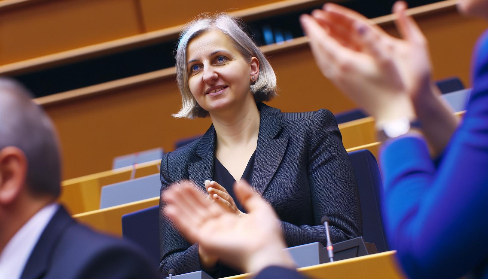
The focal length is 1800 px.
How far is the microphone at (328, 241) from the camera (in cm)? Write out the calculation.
Edges: (324, 216), (331, 262)
Physical span across the view ≈ 9.4 cm
Apparent span = √((331 - 324)² + (262 - 216)²) = 47 px
Distance = focal length × physical span / apparent span = 1800 × 9.4 / 47 = 360.0 cm
